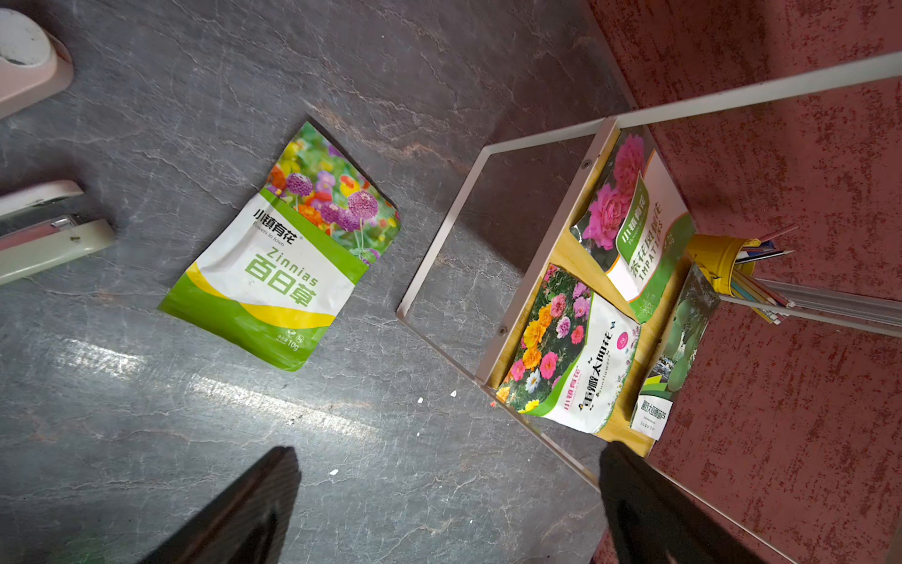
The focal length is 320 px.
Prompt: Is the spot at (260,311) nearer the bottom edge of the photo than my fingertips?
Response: No

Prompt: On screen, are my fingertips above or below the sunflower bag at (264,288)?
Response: Below

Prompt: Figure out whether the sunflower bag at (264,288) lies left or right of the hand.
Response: Left

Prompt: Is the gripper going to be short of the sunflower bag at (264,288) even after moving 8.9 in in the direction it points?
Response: No

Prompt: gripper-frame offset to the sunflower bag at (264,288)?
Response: Left 6.2 in, down 1.6 in, forward 6.9 in

